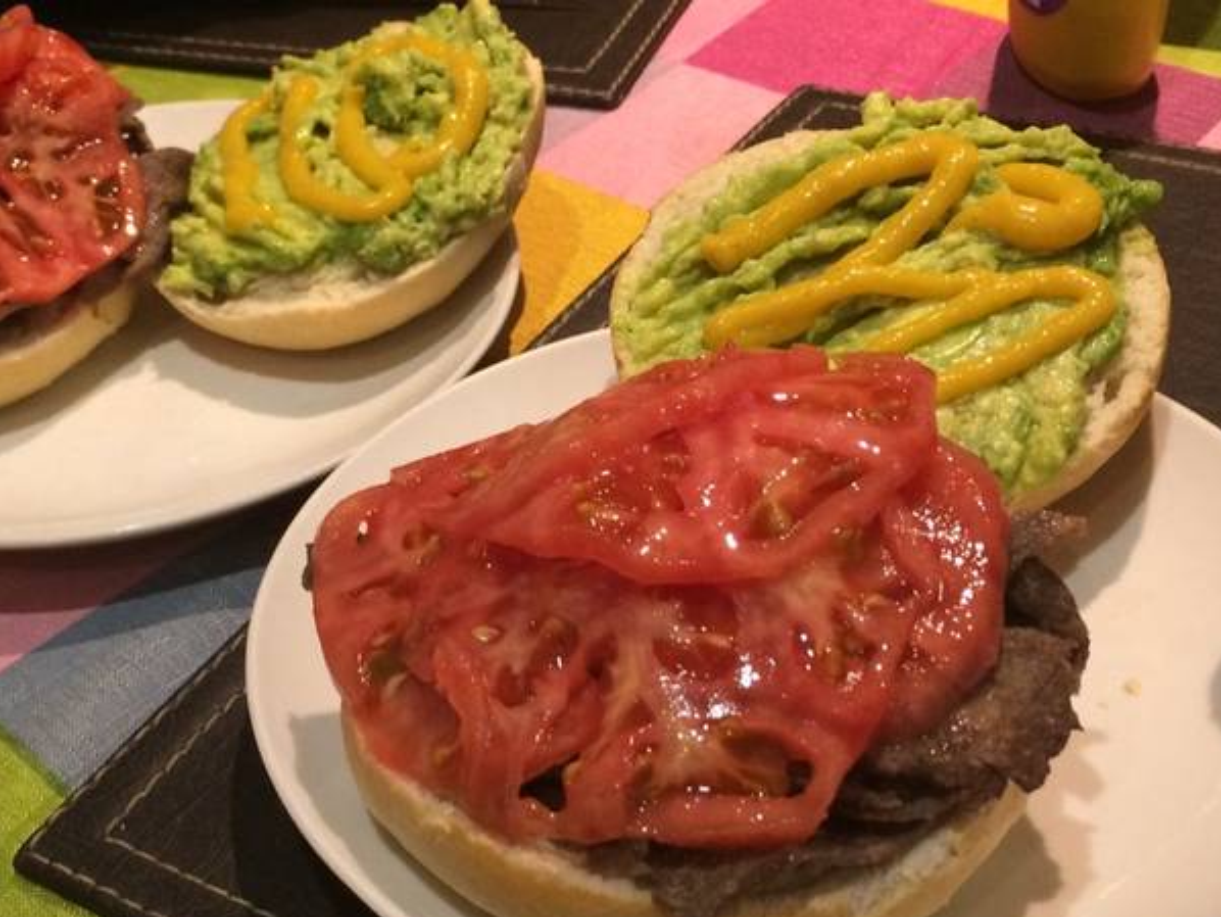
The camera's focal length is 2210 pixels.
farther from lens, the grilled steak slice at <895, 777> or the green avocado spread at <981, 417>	the green avocado spread
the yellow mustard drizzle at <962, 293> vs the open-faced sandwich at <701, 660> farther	the yellow mustard drizzle
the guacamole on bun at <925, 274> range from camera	42.4 centimetres
